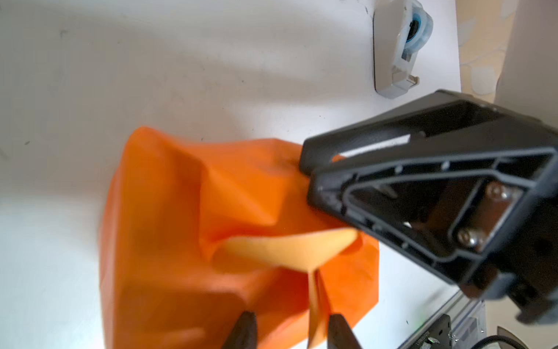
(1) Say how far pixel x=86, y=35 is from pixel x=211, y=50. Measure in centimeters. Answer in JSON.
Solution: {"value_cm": 8.9}
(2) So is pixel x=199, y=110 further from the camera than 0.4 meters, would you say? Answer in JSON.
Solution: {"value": false}
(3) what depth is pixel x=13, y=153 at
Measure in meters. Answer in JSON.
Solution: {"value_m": 0.163}
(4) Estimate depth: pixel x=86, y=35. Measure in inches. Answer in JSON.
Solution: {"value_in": 7.3}
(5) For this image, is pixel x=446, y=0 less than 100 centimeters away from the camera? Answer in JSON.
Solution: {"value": true}
